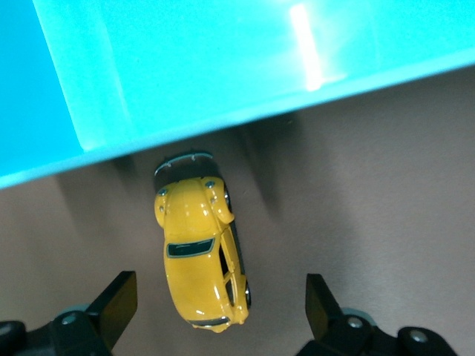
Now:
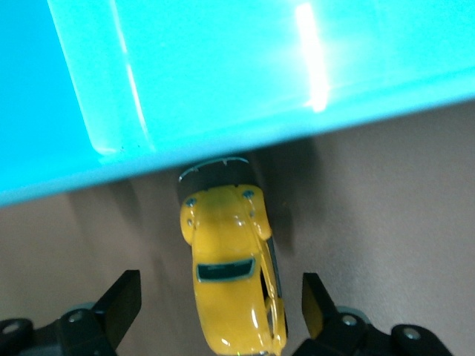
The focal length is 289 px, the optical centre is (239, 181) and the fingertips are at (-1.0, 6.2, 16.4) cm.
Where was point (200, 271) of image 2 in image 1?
[169, 249]
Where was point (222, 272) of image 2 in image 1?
[187, 250]
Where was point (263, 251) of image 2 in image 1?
[224, 232]
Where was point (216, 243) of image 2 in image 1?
[182, 226]
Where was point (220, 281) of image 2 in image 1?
[185, 257]
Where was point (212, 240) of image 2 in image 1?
[179, 223]
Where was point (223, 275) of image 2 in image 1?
[188, 252]
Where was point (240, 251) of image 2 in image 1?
[202, 232]
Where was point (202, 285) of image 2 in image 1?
[171, 260]
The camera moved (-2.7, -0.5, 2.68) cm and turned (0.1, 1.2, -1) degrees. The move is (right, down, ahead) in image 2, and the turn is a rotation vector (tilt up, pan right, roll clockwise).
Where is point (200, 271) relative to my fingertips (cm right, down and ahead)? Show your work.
Match in image 1: (169, 249)
Lens distortion: small
Corrected for the turn = (169, 249) rotated by (-0.1, -1.2, 1) degrees = (161, 249)
Parallax in x = 161 - 200 = -39 px
Pixels from centre = 161 - 239 = -78 px
Depth = (focal length * move right - pixels from centre * move ahead) / parallax = (289 * (-2.7) - (-78) * 2.68) / (-39) = (-780.3 - (-209.04)) / (-39) = -571.26 / (-39) = 14.6 cm
Right of the camera = (x - centre x) * depth / focal length = (200 - 239) * 14.6 / 289 = -2.0 cm
Down from the camera = (y - centre y) * depth / focal length = (271 - 181) * 14.6 / 289 = 4.5 cm
Offset = (right, down, depth) - fingertips = (-2.0, 4.5, 14.6) - (-1.0, 6.2, 16.4) = (-1.0, -1.7, -1.8) cm
Is that point where the fingertips would close? maybe
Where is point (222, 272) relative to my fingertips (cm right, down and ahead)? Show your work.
Match in image 1: (187, 250)
Lens distortion: small
Corrected for the turn = (187, 250) rotated by (-0.1, -1.2, 1) degrees = (179, 250)
Parallax in x = 179 - 222 = -43 px
Pixels from centre = 179 - 239 = -60 px
Depth = (focal length * move right - pixels from centre * move ahead) / parallax = (289 * (-2.7) - (-60) * 2.68) / (-43) = (-780.3 - (-160.8)) / (-43) = -619.5 / (-43) = 14.4 cm
Right of the camera = (x - centre x) * depth / focal length = (222 - 239) * 14.4 / 289 = -0.8 cm
Down from the camera = (y - centre y) * depth / focal length = (272 - 181) * 14.4 / 289 = 4.5 cm
Offset = (right, down, depth) - fingertips = (-0.8, 4.5, 14.4) - (-1.0, 6.2, 16.4) = (0.2, -1.7, -2.0) cm
Is that point where the fingertips would close? no
